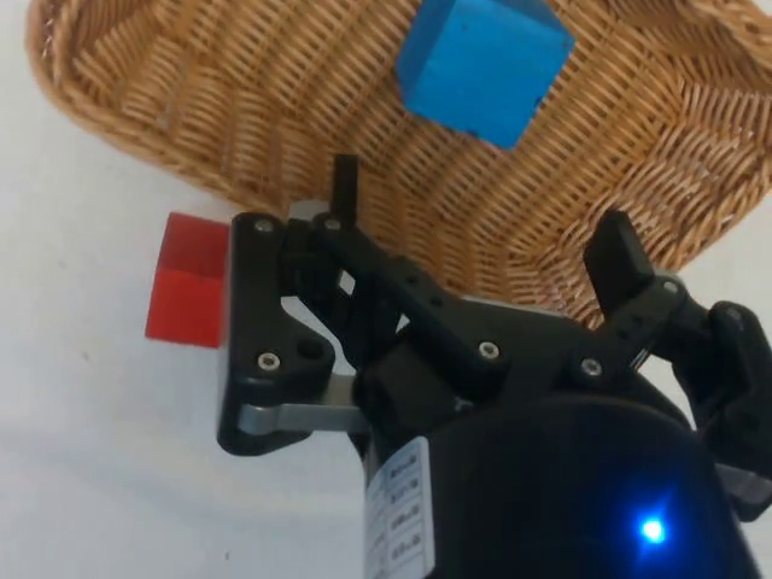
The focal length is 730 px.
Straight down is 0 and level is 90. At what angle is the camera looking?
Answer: 40°
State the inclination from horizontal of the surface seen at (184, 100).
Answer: 73°
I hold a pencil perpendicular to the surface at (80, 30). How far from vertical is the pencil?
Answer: 68°
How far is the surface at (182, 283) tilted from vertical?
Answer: 84°
